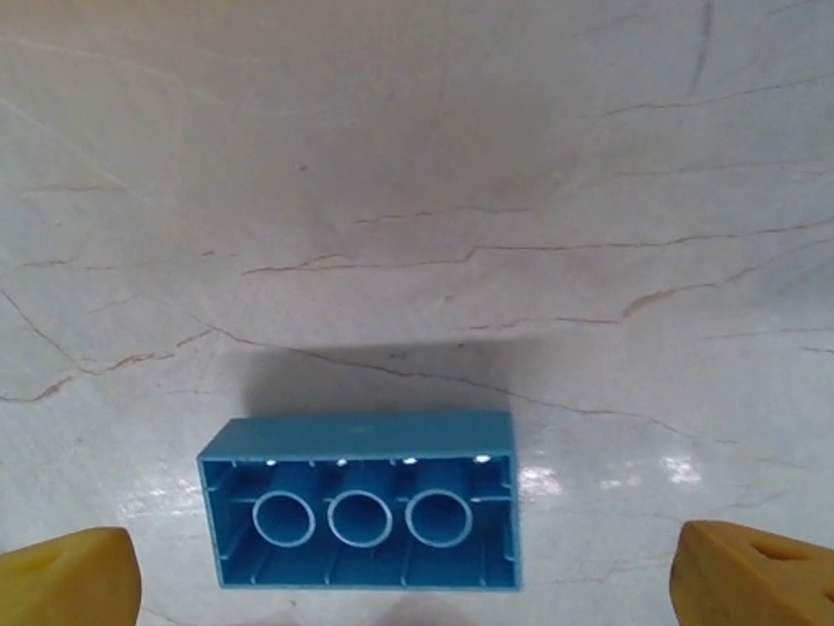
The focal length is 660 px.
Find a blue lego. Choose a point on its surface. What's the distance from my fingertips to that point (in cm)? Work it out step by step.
Where the fingertips would meet: at (403, 562), depth ≈ 9.3 cm
Blue lego: at (336, 500), depth ≈ 13.0 cm
Ahead = object depth − fingertip depth = 13.0 − 9.3 = 3.7 cm
Right of the fingertips ≈ -1.3 cm
Down from the fingertips ≈ 0.2 cm
Total distance = √(ahead² + right² + down²) = √(3.7² + (-1.3)² + 0.2²) = 3.9 cm
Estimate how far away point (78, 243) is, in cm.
14.8
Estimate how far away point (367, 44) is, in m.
0.130
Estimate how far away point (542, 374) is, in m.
0.143
